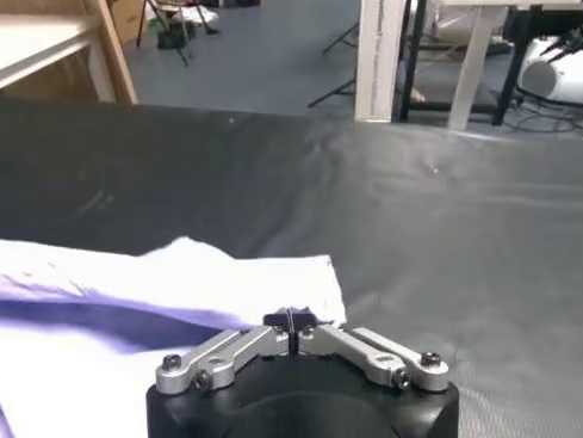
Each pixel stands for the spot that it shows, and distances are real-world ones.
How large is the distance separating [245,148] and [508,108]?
2.306 m

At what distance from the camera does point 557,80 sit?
2.244 meters

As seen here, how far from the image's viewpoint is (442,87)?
2.606 meters

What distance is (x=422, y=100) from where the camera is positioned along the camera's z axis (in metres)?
2.220

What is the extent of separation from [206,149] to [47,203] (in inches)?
7.76

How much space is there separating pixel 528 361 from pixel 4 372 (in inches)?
14.32

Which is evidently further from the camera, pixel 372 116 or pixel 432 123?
pixel 432 123

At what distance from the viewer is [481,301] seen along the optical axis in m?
0.315

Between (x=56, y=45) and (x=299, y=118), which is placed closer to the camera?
(x=299, y=118)

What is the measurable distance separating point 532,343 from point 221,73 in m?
3.015

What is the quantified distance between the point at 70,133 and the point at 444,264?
52.4cm

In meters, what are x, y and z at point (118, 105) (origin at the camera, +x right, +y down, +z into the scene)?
(-0.280, -0.183, 0.618)

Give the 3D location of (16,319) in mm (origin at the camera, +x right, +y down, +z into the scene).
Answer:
(-219, 79, 295)

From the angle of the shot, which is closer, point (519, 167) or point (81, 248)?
point (81, 248)

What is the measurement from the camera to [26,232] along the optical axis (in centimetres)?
38.9

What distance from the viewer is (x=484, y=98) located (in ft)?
7.601

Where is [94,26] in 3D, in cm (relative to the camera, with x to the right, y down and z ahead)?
(-58.8, -57.3, 113.6)

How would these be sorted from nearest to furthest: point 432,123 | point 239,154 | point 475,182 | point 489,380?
1. point 489,380
2. point 475,182
3. point 239,154
4. point 432,123

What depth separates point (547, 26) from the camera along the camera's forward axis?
2.575 m

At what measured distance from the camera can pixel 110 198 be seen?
42.9 centimetres

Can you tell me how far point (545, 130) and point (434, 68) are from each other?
1007mm

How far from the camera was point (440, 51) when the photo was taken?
3.102 m

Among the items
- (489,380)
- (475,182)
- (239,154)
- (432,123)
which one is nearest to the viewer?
(489,380)
